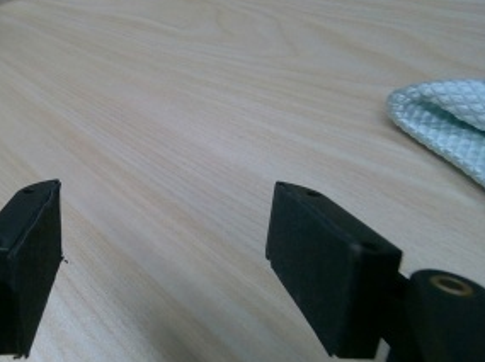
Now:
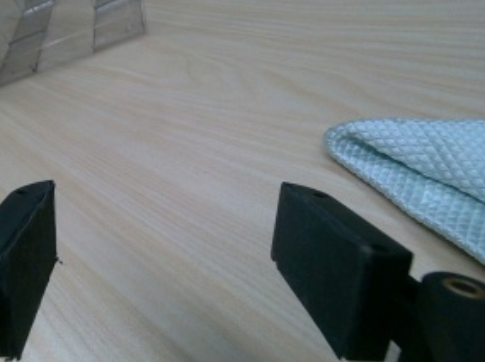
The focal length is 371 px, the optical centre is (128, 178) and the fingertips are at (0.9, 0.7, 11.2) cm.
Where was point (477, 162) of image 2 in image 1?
out of view
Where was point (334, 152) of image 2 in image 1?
[399, 118]
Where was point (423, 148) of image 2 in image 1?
out of view
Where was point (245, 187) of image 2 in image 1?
[289, 156]
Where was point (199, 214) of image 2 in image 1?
[235, 185]
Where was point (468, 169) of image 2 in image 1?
out of view
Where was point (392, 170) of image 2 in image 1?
[473, 142]
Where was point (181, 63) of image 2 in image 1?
[209, 13]
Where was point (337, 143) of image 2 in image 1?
[404, 108]
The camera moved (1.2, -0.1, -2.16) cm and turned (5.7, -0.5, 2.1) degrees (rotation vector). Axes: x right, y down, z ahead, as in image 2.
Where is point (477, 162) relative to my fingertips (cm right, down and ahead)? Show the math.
Same point in image 1: out of view, so can't triangulate
Depth ~ 12.2 cm
Right of the camera = (x - centre x) * depth / focal length = (477 - 128) * 12.2 / 371 = 11.5 cm
Down from the camera = (y - centre y) * depth / focal length = (162 - 178) * 12.2 / 371 = -0.5 cm
Offset = (right, down, depth) - fingertips = (11.5, -0.5, 12.2) - (0.9, 0.7, 11.2) = (10.6, -1.2, 1.0) cm
Between the fingers? no
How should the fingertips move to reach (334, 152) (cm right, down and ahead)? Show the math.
Same point in image 1: (399, 118)
Lens distortion: small
With the camera's turn undone = (399, 118) rotated by (-5.7, 0.5, -2.1) degrees = (399, 145)
Shift in x = 399 - 334 = 65 px
Pixels from centre = 399 - 128 = 271 px
Depth = (focal length * move right - pixels from centre * move ahead) / shift = (371 * 1.2 - 271 * (-2.16)) / 65 = (445.2 - (-585.36)) / 65 = 1030.56 / 65 = 15.9 cm
Right of the camera = (x - centre x) * depth / focal length = (334 - 128) * 15.9 / 371 = 8.8 cm
Down from the camera = (y - centre y) * depth / focal length = (152 - 178) * 15.9 / 371 = -1.1 cm
Offset = (right, down, depth) - fingertips = (8.8, -1.1, 15.9) - (0.9, 0.7, 11.2) = (7.9, -1.8, 4.7) cm
Between the fingers? no
